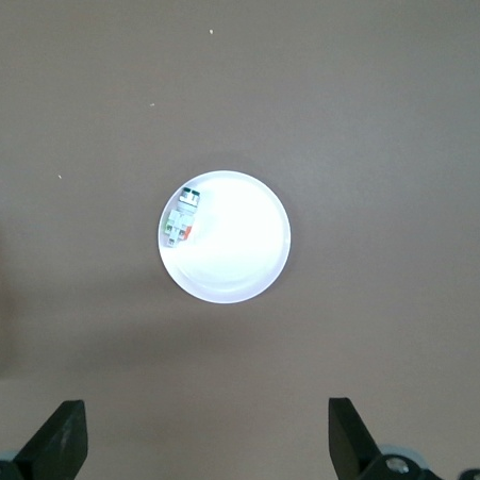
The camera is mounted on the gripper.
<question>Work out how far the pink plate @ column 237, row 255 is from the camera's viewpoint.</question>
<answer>58.9 centimetres</answer>
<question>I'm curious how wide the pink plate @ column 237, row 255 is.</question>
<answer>18.4 centimetres</answer>
